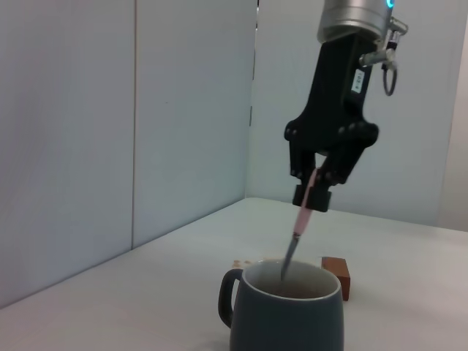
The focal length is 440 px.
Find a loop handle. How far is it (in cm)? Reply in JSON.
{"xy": [227, 295], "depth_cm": 41.6}
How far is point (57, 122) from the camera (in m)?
0.500
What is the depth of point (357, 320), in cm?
47.6
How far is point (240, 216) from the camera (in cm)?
83.3
